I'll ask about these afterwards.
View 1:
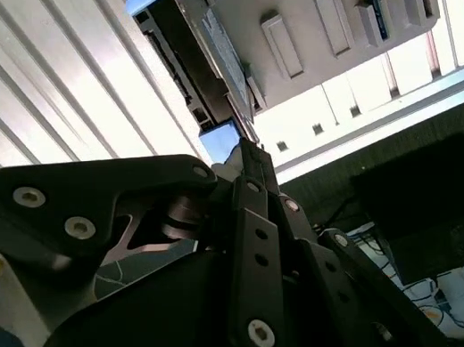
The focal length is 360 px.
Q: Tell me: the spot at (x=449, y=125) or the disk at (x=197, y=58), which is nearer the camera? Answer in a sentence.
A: Weighing the spot at (x=449, y=125) against the disk at (x=197, y=58) for camera distance, the nearer is the disk at (x=197, y=58).
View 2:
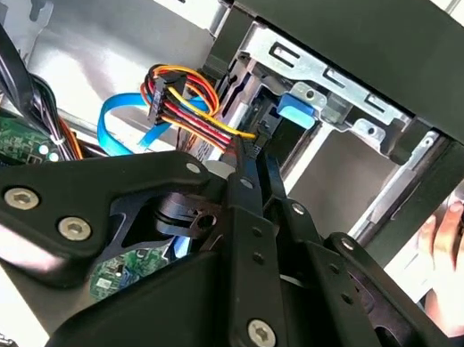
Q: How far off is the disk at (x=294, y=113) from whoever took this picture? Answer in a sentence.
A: The distance from the camera to the disk at (x=294, y=113) comes out to 15.5 cm.
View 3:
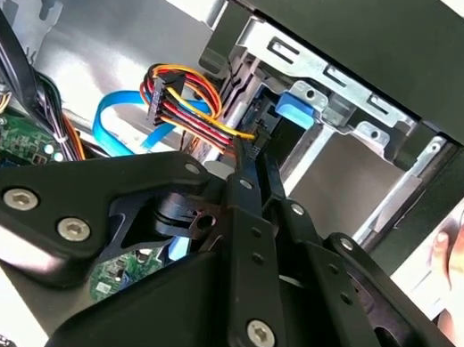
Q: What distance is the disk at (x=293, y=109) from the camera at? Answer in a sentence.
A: The disk at (x=293, y=109) is at a depth of 14.9 cm.
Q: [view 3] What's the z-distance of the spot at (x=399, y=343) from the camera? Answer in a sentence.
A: The spot at (x=399, y=343) lies at roughly 9.6 cm from the camera.
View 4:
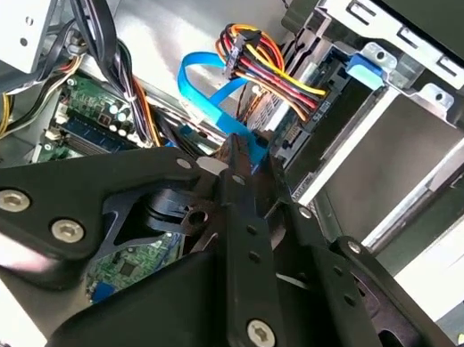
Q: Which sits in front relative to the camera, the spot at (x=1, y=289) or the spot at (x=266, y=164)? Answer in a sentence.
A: Measured from the camera, the closer of the spot at (x=1, y=289) and the spot at (x=266, y=164) is the spot at (x=1, y=289).
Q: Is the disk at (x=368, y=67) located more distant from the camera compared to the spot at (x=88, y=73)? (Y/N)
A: N
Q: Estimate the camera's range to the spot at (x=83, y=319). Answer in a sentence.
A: The spot at (x=83, y=319) has a depth from the camera of 6.0 cm.
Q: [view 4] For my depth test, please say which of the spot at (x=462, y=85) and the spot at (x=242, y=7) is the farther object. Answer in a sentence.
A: Of the spot at (x=462, y=85) and the spot at (x=242, y=7), the one with the larger depth is the spot at (x=242, y=7).
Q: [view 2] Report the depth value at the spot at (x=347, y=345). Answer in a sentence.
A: Seen from the camera, the spot at (x=347, y=345) lies at a depth of 7.1 cm.
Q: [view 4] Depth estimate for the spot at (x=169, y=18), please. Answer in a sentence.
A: From the lens, the spot at (x=169, y=18) is about 30.2 cm away.
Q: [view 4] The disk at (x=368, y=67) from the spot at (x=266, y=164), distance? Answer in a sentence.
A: The segment joining the disk at (x=368, y=67) and the spot at (x=266, y=164) has a length of 6.3 cm.
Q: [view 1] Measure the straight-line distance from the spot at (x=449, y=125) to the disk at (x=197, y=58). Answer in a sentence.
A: The distance from the spot at (x=449, y=125) to the disk at (x=197, y=58) is 129.7 cm.
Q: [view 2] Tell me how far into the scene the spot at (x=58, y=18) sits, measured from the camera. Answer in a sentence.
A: The spot at (x=58, y=18) appears at a camera distance of 27.1 cm.
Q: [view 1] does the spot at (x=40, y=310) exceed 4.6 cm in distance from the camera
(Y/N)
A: Y
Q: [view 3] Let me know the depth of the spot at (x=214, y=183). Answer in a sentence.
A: The spot at (x=214, y=183) lies at roughly 12.9 cm from the camera.
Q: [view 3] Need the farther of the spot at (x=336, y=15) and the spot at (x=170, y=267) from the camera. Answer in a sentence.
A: From the camera's viewpoint, the farther of the spot at (x=336, y=15) and the spot at (x=170, y=267) is the spot at (x=336, y=15).
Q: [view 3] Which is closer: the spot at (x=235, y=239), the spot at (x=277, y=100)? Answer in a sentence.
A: In the comparison between the spot at (x=235, y=239) and the spot at (x=277, y=100), the closer to the camera is the spot at (x=235, y=239).
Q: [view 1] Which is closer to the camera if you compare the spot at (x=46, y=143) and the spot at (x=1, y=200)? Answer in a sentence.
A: Looking at the spot at (x=46, y=143) and the spot at (x=1, y=200), the camera sits closer to the spot at (x=1, y=200).
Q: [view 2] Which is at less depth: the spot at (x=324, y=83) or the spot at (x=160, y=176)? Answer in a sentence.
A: In the comparison between the spot at (x=324, y=83) and the spot at (x=160, y=176), the closer to the camera is the spot at (x=160, y=176).
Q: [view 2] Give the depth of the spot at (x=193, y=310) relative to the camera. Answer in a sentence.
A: The camera sees the spot at (x=193, y=310) at a depth of 7.2 cm.
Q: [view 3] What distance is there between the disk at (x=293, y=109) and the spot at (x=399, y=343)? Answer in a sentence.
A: A straight line from the disk at (x=293, y=109) to the spot at (x=399, y=343) would be 9.3 cm long.
